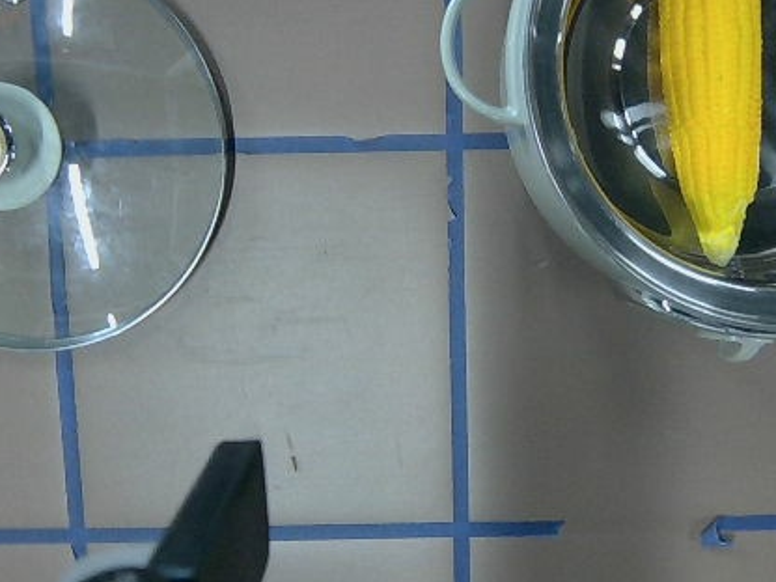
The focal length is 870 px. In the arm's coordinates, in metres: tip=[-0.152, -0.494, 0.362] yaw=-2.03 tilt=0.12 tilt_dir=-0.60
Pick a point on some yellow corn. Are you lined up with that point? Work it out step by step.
Yellow corn: at (711, 0)
Where the gripper would land: (486, 263)
Error right in the picture ≈ 0.105 m
Error up in the picture ≈ 0.133 m
Picture right, in the arm's axes = (cos(yaw), sin(yaw)) = (cos(-2.03), sin(-2.03)) = (-0.443, -0.896)
Picture up, in the arm's axes = (-sin(yaw), cos(yaw)) = (0.896, -0.443)
Move = error right × picture right + error up × picture up = 0.105 × (-0.443, -0.896) + 0.133 × (0.896, -0.443) = (0.073, -0.153) m
Target = tip + move = (-0.152, -0.494) + (0.073, -0.153) = (-0.079, -0.647) m
Length of the move = √(0.073² + (-0.153)²) = 0.170 m
Lined up (within 0.02 m)? 0.170 ≥ 0.02, so no
